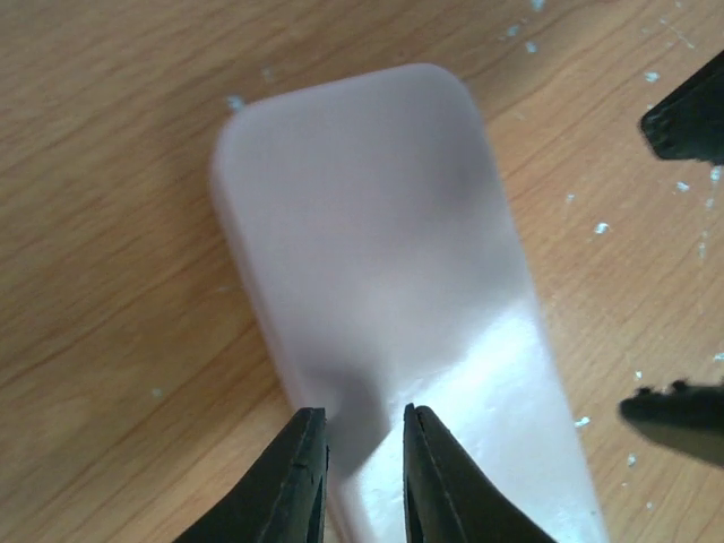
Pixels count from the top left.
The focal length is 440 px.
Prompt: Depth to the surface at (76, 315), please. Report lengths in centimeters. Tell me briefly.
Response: Along the camera's viewing axis, the surface at (76, 315) is 11.0 cm out.

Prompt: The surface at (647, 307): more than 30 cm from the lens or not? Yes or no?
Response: no

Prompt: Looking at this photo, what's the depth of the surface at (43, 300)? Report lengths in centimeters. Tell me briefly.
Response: The depth of the surface at (43, 300) is 10.7 cm.

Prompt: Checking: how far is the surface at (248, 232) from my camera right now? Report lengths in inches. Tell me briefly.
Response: The camera sees the surface at (248, 232) at a depth of 3.8 in.

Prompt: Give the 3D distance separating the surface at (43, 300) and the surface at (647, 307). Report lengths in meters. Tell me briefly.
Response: The straight-line distance between the surface at (43, 300) and the surface at (647, 307) is 0.203 m.

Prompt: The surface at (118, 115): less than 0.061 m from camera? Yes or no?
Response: no

